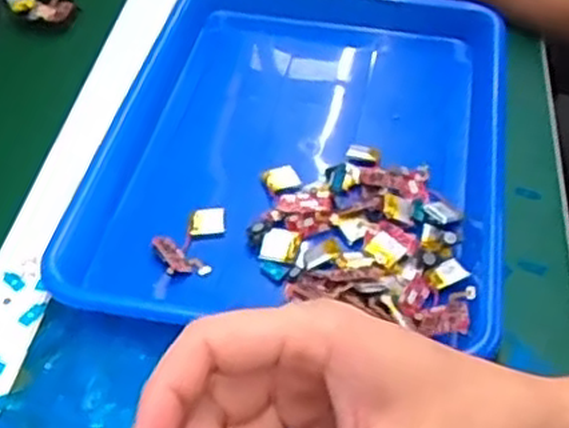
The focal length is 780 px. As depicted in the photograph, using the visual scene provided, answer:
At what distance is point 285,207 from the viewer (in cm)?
46.7

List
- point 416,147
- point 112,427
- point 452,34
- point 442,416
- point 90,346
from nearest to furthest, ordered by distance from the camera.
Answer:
1. point 442,416
2. point 112,427
3. point 90,346
4. point 416,147
5. point 452,34

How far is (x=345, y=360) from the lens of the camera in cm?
24.5

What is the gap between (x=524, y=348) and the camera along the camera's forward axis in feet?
1.39

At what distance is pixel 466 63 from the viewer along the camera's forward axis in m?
0.59

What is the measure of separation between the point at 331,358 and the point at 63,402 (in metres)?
0.20

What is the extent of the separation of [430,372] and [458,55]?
0.40m

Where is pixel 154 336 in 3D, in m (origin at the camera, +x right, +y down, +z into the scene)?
(-0.071, 0.067, 0.425)

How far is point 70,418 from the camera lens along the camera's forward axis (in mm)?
389

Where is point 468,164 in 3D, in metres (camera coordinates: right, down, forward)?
(0.120, -0.032, 0.509)

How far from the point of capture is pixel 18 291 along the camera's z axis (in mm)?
444

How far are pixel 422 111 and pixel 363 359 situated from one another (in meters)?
0.33

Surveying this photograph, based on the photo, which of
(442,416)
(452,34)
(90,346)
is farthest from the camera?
(452,34)

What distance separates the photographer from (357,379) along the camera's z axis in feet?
0.80

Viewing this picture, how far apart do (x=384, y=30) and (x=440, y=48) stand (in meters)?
0.05

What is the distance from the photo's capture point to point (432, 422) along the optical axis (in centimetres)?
23.7

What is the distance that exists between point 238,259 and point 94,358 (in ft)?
0.33

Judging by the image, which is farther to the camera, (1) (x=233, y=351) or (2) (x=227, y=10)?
(2) (x=227, y=10)

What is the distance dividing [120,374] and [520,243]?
0.804 feet

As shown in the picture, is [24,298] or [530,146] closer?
[24,298]

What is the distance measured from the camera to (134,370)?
41.1cm

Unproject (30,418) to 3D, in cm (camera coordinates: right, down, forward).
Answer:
(-12.8, 10.3, 39.2)

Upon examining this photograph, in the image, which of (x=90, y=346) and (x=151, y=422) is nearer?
(x=151, y=422)
